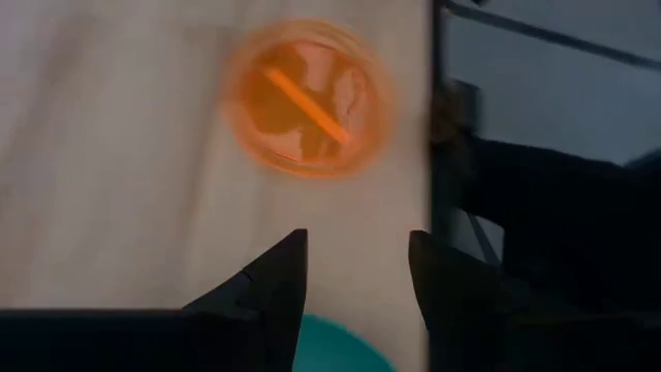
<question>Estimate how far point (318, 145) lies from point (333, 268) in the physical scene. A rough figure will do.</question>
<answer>4 in.</answer>
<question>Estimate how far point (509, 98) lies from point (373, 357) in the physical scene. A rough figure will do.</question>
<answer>56 in.</answer>
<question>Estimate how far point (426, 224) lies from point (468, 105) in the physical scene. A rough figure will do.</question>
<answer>4 in.</answer>
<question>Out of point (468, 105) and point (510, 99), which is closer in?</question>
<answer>Point (468, 105).</answer>
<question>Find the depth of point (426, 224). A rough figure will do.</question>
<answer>12 in.</answer>
